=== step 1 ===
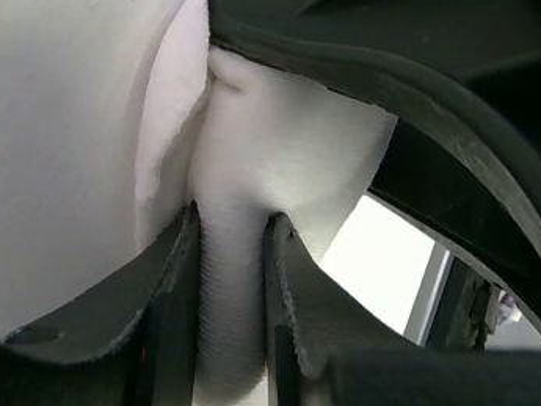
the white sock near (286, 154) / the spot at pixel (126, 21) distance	4.5 cm
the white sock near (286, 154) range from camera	13.7 cm
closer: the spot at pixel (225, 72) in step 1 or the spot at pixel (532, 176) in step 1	the spot at pixel (532, 176) in step 1
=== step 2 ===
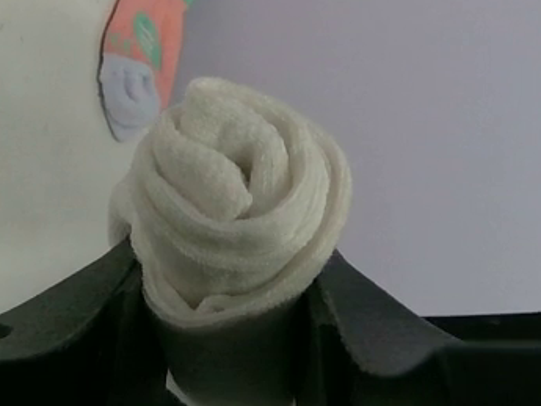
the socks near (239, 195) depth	9.5 cm
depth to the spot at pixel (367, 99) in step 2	57.1 cm
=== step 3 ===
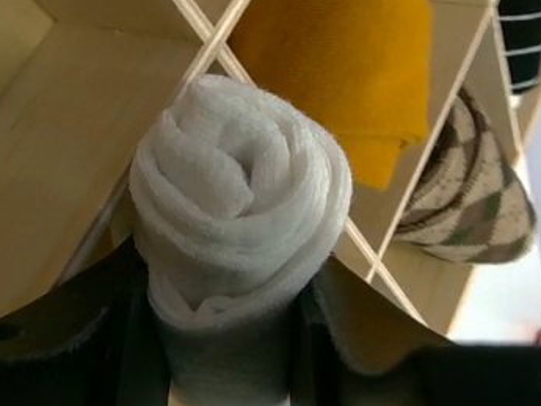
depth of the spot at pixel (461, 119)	22.4 cm
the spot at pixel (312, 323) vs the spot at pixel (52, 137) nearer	the spot at pixel (312, 323)
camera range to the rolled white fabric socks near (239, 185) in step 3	9.6 cm
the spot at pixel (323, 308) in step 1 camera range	8.8 cm
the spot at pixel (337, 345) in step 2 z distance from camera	7.3 cm
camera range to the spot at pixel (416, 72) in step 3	16.8 cm
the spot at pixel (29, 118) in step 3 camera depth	12.1 cm
